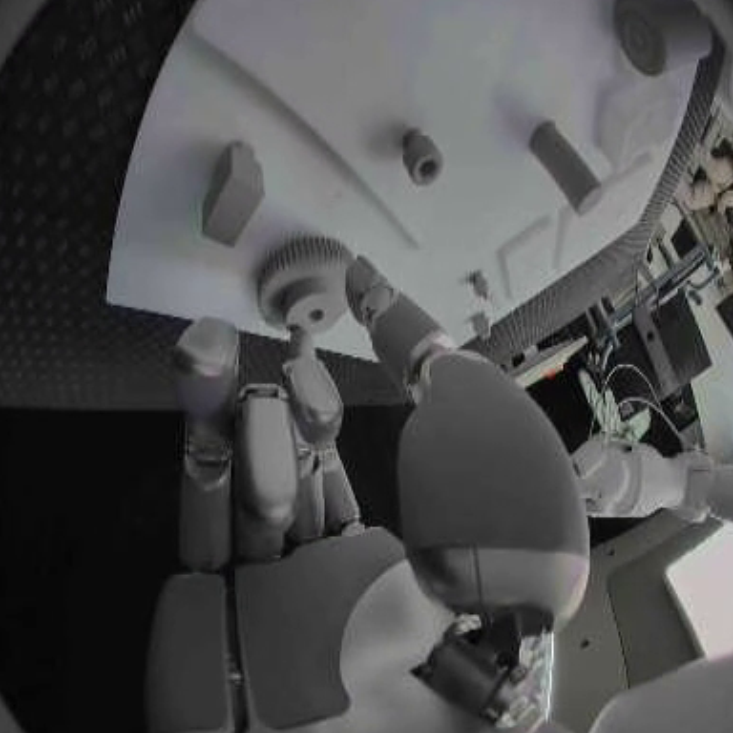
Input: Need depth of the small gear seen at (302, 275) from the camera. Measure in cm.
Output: 12.5
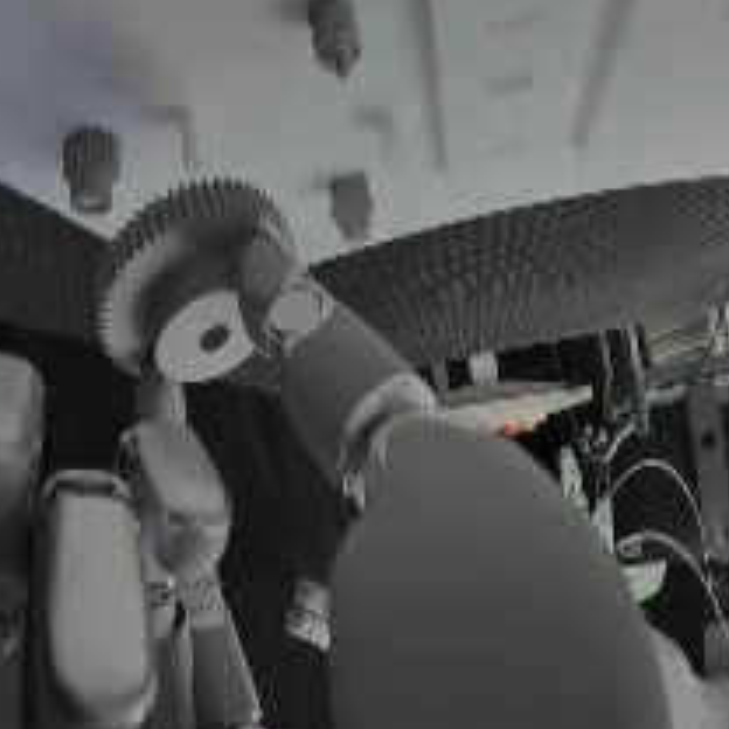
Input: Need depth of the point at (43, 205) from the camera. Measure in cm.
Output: 17.5
